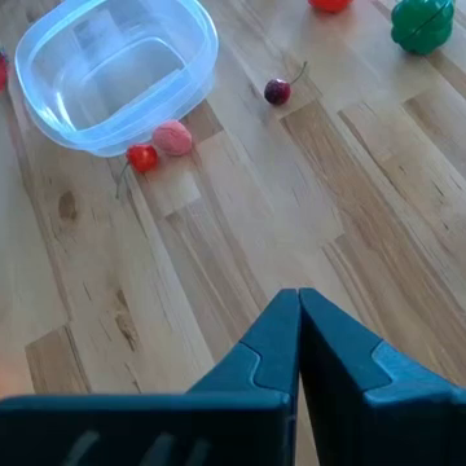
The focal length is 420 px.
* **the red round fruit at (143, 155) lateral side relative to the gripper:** left
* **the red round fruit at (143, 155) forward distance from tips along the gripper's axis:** 27.0 cm
